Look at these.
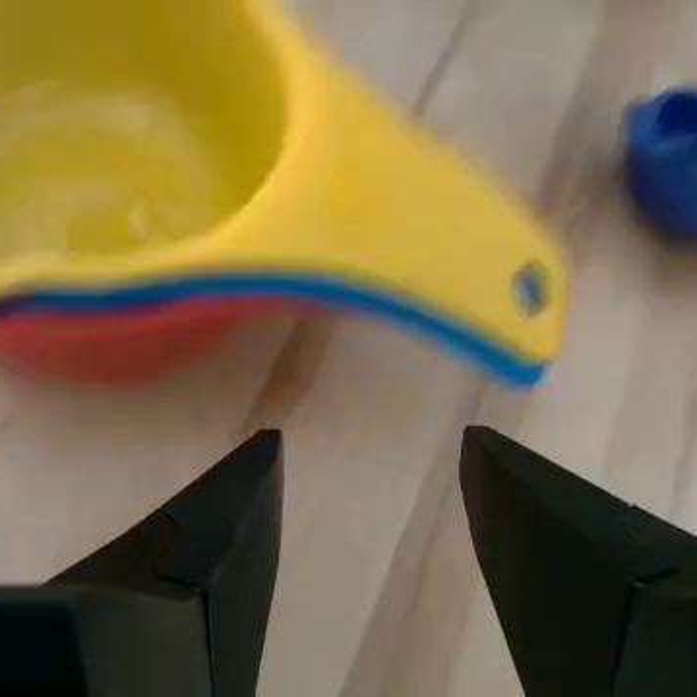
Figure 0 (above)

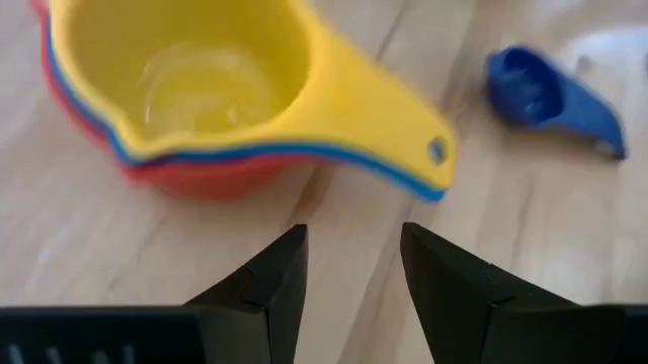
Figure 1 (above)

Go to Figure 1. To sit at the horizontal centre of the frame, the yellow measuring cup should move right.
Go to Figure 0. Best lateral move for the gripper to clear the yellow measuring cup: right.
